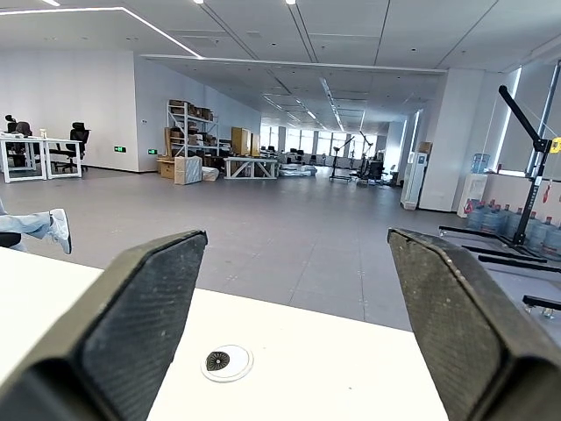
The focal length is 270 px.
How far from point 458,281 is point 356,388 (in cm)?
29.7

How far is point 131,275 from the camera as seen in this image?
63 mm

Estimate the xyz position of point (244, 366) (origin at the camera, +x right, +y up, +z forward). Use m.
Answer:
(-0.056, -0.169, 0.314)

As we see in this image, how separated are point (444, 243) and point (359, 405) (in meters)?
0.28

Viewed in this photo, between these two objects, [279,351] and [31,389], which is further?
[279,351]

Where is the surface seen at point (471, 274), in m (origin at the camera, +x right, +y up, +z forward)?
(0.042, -0.012, 0.062)

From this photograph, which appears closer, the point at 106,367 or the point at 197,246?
the point at 106,367

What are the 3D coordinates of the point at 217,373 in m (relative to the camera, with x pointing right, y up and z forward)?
(-0.083, -0.170, 0.301)

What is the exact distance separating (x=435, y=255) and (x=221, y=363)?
312mm

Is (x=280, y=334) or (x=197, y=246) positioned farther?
(x=280, y=334)

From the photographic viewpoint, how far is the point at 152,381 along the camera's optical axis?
0.233 feet

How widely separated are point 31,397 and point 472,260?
9.5 centimetres

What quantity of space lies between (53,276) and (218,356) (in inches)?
13.74

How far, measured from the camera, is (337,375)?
0.31 metres

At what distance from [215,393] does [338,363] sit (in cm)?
14.9

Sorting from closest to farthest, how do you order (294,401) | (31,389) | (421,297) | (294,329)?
(31,389) < (421,297) < (294,401) < (294,329)

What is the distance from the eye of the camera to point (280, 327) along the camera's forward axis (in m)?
0.38

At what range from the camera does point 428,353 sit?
73mm

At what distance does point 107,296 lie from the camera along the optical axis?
0.06 meters

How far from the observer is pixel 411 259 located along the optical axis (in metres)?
0.08

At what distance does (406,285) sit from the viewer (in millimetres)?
86

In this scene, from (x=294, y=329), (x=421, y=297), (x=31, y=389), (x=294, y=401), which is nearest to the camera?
(x=31, y=389)

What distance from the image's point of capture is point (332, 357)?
34.0 centimetres
